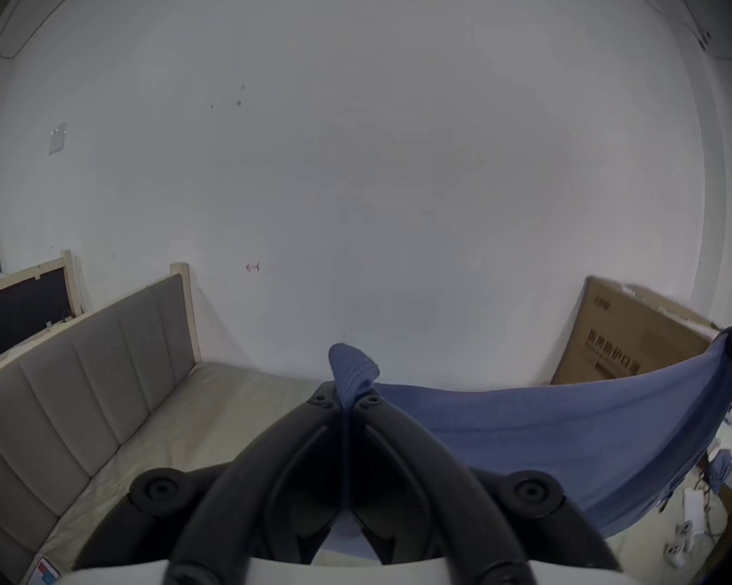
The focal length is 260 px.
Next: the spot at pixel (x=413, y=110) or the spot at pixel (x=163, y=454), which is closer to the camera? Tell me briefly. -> That's the spot at pixel (x=163, y=454).
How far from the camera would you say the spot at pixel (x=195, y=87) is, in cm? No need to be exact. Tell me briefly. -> It's roughly 59 centimetres from the lens.
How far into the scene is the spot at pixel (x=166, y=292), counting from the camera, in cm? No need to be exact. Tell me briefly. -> Looks like 68 centimetres.
